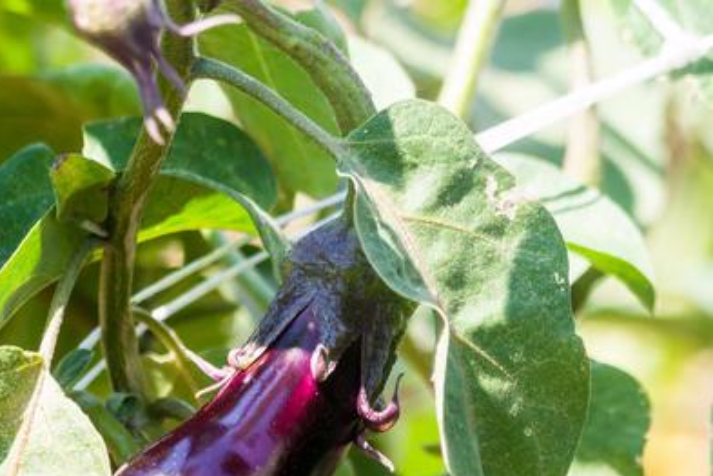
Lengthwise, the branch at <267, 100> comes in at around 52 millimeters.
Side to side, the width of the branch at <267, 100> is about 5 millimeters.
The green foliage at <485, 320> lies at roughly 792 millimeters from the camera.
